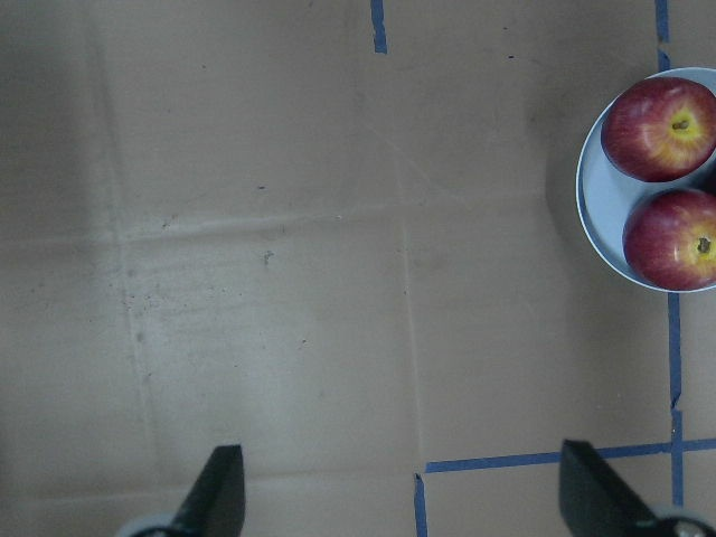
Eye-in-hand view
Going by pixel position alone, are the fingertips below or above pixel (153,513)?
above
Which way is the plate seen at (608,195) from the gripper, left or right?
right
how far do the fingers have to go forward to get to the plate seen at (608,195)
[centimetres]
29.3
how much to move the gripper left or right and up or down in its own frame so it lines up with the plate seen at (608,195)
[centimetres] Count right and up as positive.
[19.6, 9.2]
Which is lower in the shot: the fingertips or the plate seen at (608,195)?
the fingertips
